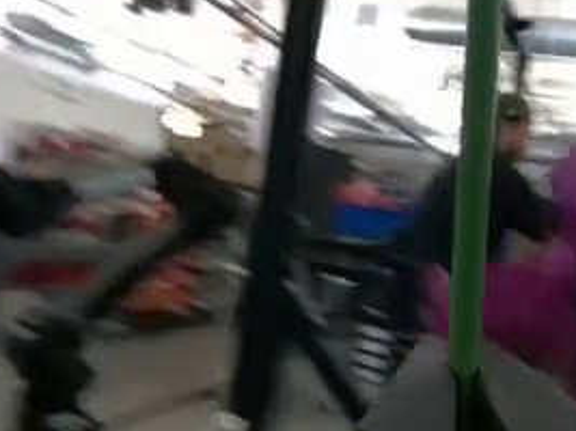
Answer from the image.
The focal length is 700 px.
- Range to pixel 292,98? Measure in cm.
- Depth: 64.7 cm.
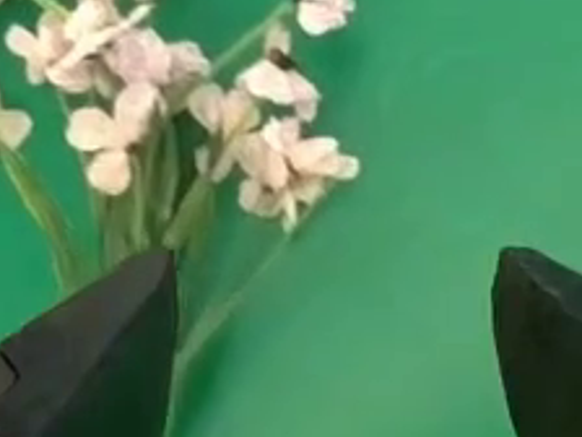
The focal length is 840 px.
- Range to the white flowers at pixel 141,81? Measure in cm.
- Depth: 29.1 cm.
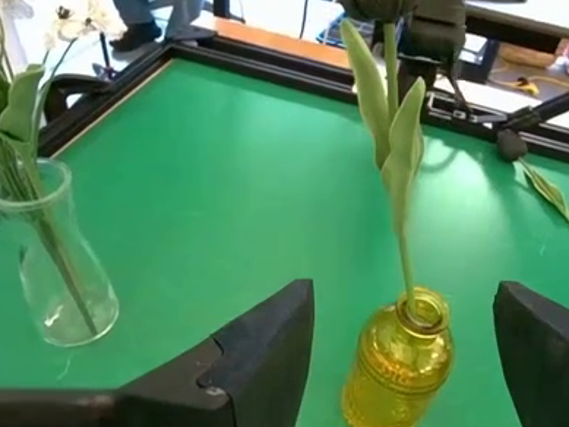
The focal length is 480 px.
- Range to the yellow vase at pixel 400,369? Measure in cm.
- Depth: 27.8 cm.
